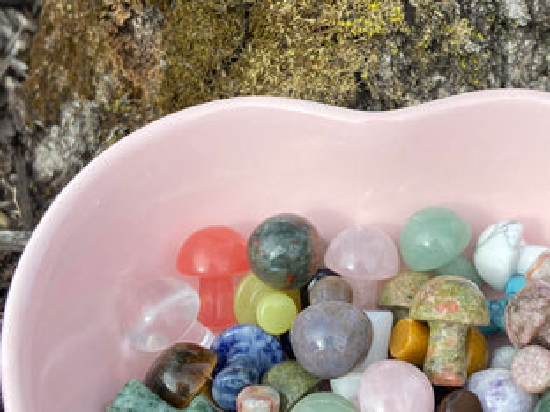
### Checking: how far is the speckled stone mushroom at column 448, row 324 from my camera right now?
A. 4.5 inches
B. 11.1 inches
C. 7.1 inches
B.

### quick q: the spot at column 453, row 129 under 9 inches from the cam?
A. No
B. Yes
A.

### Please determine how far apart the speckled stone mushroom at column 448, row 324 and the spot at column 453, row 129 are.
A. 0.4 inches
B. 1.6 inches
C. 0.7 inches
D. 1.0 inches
B.

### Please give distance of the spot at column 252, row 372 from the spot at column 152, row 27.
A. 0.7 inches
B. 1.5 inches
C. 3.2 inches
C.

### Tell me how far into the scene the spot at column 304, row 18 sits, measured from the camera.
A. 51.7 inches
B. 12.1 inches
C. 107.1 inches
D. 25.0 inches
B.

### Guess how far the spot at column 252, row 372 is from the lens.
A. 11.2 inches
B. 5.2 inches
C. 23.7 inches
A.

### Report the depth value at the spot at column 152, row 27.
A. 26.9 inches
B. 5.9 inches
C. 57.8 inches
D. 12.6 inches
D.

